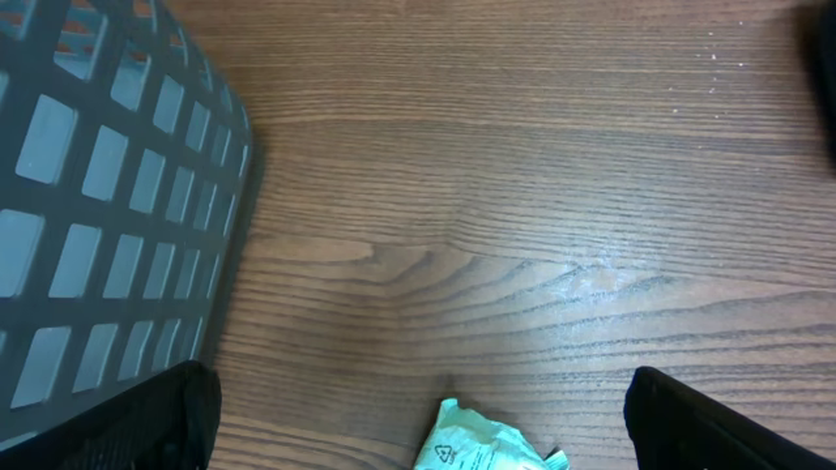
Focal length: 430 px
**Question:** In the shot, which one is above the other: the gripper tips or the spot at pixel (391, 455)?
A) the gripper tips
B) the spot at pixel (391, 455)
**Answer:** A

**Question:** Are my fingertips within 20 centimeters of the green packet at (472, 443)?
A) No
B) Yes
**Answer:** B

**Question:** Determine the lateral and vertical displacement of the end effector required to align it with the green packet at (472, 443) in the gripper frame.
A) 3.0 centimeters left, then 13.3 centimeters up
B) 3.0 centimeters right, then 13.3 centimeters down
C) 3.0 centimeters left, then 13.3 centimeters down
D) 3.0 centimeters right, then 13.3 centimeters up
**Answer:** B

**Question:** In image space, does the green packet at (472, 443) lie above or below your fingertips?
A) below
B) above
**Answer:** A

